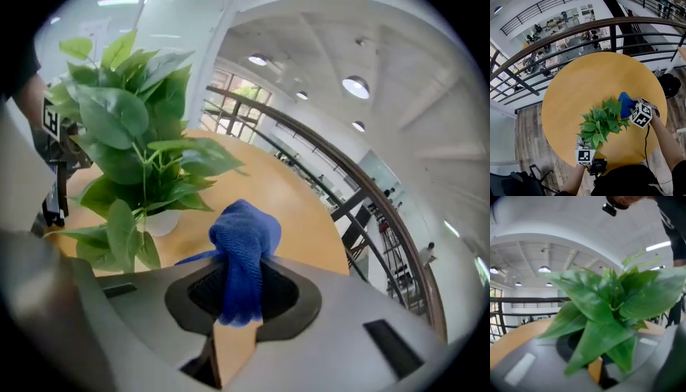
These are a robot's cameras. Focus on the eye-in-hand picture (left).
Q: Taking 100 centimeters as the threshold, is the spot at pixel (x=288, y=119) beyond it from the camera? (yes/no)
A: No.
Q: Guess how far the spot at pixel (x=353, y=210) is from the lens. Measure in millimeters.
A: 2641 millimeters.
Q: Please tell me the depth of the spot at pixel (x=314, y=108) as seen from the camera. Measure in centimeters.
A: 451.0 centimeters.
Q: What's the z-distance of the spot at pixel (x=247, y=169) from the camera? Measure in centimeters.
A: 47.1 centimeters.
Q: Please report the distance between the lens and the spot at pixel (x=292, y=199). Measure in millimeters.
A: 447 millimeters.
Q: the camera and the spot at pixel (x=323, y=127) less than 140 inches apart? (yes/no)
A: No.
